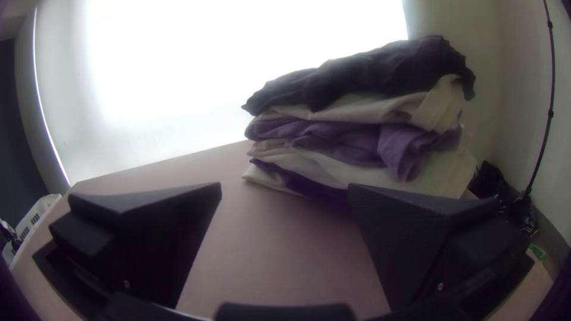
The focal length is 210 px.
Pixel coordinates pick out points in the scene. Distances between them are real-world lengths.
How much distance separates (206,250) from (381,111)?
0.27 metres

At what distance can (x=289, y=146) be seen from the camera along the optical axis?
252 millimetres

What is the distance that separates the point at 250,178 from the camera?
358 millimetres

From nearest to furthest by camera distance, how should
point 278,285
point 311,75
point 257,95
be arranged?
point 278,285, point 311,75, point 257,95

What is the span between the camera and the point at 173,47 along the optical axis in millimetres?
568

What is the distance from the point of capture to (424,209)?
0.05 metres

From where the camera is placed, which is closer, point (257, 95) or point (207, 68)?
point (257, 95)

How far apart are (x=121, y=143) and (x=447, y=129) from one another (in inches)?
38.21

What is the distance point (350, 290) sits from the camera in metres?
0.15

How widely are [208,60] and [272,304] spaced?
0.66 m

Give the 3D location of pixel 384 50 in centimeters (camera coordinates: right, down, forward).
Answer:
(11.5, -10.1, 20.4)

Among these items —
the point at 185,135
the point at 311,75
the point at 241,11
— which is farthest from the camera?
the point at 185,135

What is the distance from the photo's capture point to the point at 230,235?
0.813 ft

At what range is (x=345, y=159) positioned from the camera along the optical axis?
19.8 centimetres

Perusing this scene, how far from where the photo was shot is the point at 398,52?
0.18 metres

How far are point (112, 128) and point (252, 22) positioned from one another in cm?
69.6

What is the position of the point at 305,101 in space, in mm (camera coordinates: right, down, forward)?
(24, -44, 251)

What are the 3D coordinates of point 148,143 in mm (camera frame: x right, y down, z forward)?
(-532, 28, 661)

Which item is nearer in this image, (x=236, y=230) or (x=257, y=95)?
(x=236, y=230)

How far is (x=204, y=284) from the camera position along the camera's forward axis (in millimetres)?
175

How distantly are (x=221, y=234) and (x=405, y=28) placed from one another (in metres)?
0.86

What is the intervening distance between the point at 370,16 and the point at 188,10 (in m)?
0.63

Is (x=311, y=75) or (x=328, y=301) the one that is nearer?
(x=328, y=301)
